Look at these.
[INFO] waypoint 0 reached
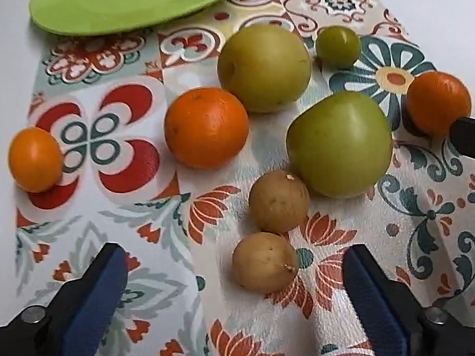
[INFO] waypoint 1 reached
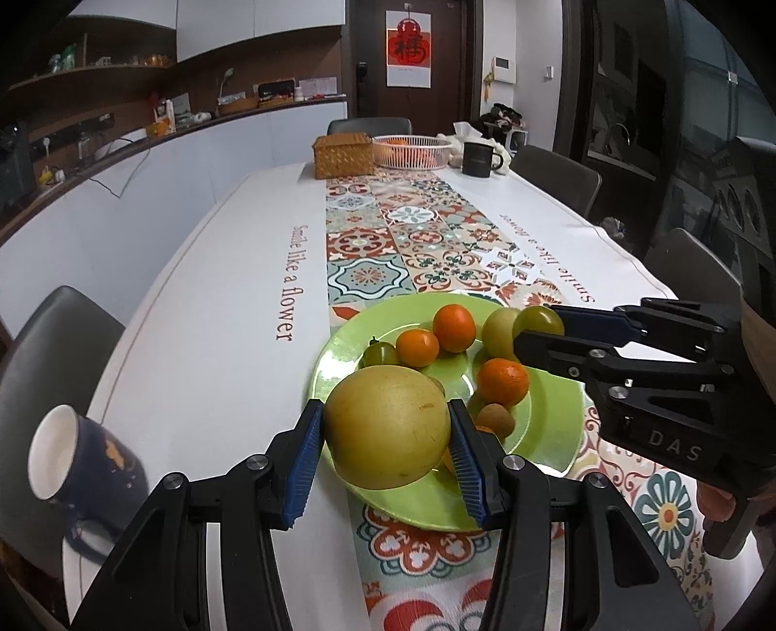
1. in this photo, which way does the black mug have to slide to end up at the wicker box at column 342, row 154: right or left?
left
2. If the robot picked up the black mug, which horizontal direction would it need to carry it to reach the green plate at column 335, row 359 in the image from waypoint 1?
left
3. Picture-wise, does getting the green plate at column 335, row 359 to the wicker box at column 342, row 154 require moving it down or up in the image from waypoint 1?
up
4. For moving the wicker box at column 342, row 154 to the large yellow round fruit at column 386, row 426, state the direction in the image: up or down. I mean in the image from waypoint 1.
down
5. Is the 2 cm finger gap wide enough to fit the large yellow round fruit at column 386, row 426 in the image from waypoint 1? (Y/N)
N
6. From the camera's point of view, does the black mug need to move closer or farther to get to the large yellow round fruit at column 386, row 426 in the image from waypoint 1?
closer
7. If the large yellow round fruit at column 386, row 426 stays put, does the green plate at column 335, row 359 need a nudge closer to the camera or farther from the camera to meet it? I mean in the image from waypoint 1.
closer
